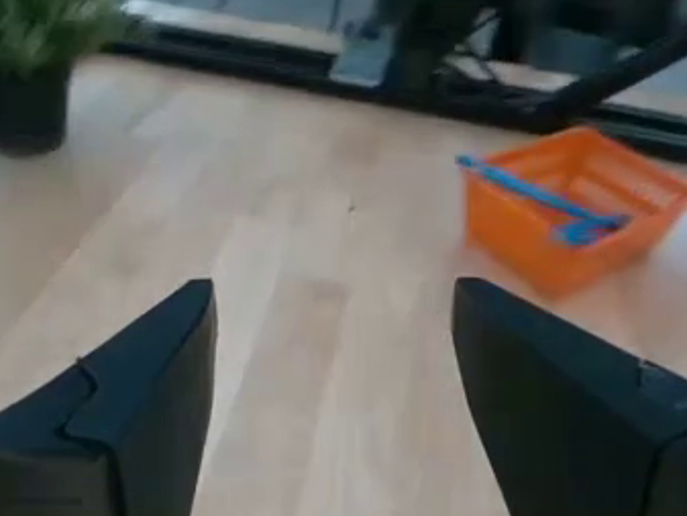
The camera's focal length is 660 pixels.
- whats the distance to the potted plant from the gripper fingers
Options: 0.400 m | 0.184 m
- 0.400 m
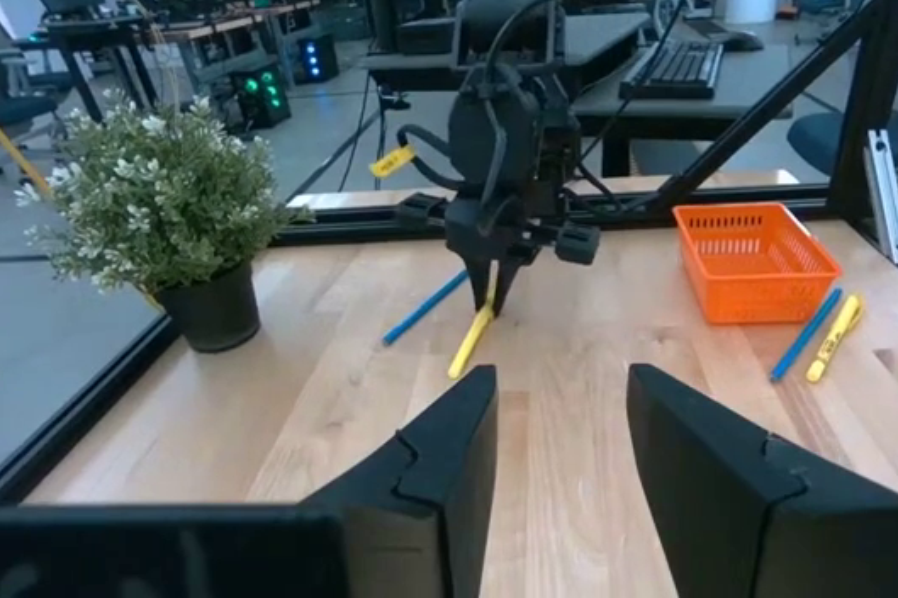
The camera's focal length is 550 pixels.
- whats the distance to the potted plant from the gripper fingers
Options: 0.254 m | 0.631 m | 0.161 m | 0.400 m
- 0.400 m
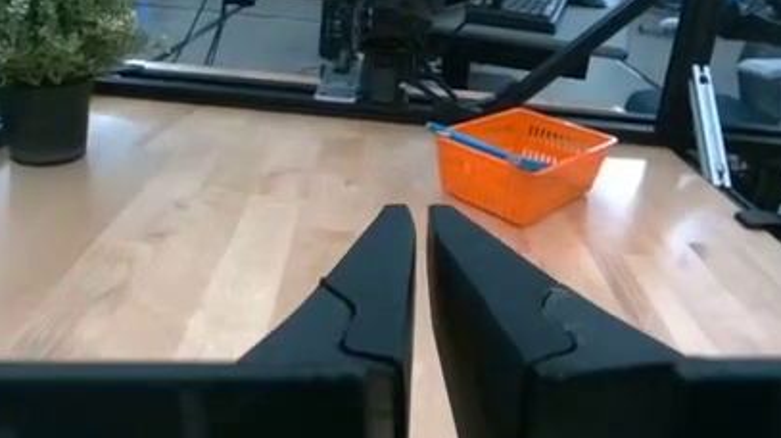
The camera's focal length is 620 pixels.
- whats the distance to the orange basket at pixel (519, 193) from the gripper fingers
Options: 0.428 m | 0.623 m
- 0.428 m
